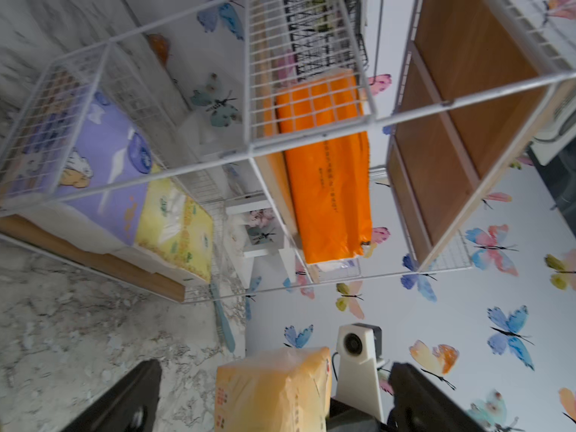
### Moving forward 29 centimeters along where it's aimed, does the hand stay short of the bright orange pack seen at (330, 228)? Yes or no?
no

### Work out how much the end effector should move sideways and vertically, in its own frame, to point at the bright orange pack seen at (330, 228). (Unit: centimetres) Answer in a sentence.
The gripper should go 6.5 centimeters right and 4.4 centimeters down.

